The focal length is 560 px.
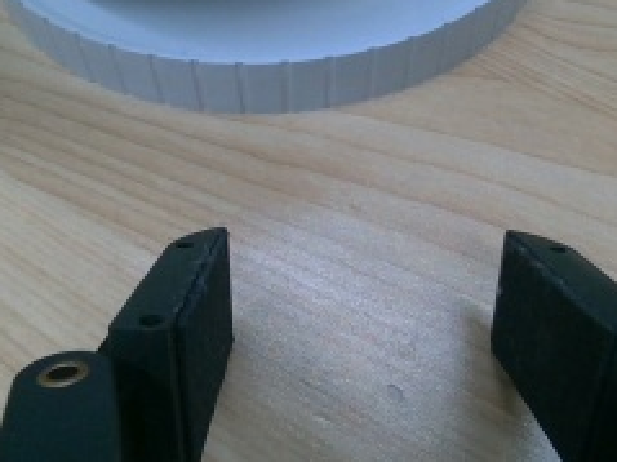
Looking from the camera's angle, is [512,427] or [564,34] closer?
[512,427]

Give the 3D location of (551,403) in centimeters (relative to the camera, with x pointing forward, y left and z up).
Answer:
(7.6, -3.4, -2.4)

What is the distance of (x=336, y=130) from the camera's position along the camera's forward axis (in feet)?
0.443

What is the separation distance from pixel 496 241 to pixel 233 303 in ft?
0.186

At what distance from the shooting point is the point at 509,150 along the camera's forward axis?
13.2 cm

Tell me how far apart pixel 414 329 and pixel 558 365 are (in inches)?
1.42

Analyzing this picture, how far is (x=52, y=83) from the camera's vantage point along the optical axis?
0.474 feet

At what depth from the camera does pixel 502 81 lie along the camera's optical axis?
0.471ft

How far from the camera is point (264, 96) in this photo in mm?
134

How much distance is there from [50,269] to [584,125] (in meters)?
0.126

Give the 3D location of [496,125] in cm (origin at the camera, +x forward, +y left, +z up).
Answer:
(13.6, -4.6, 2.5)

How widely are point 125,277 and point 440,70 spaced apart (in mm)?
91

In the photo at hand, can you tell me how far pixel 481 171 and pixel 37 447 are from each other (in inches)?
4.15

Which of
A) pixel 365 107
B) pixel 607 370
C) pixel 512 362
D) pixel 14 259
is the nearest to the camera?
pixel 607 370

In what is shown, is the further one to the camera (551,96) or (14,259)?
(551,96)

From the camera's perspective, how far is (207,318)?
7.9cm

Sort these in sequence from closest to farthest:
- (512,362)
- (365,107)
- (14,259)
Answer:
(512,362), (14,259), (365,107)

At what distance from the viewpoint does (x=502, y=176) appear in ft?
0.418

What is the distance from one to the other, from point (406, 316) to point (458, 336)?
1.1 cm

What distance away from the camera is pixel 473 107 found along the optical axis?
139mm

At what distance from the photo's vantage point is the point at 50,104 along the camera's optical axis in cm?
14.1

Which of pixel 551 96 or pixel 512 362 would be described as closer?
pixel 512 362

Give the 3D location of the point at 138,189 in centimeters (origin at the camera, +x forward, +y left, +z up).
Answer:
(12.7, 3.8, 0.9)
